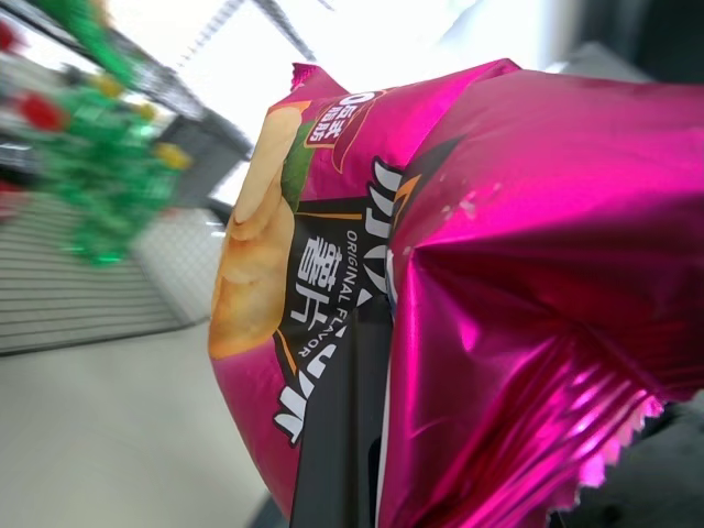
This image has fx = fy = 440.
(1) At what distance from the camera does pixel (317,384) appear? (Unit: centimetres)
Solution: 7.7 centimetres
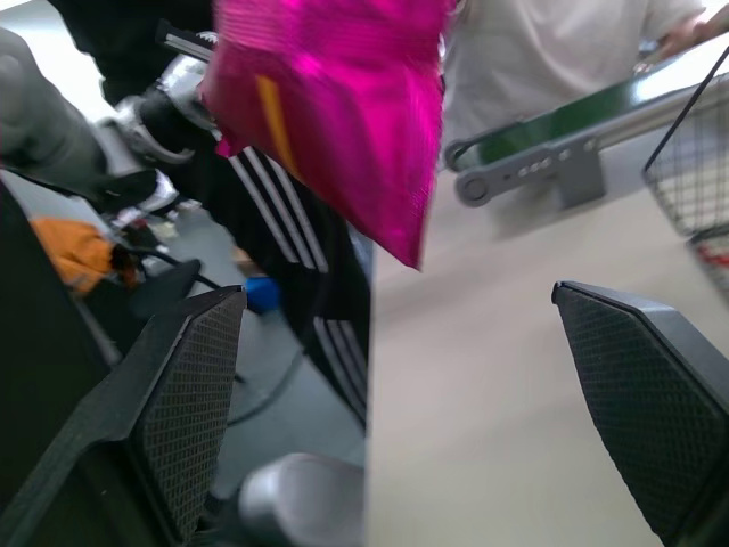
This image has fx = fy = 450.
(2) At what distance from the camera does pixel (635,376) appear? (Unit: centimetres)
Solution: 7.4 centimetres
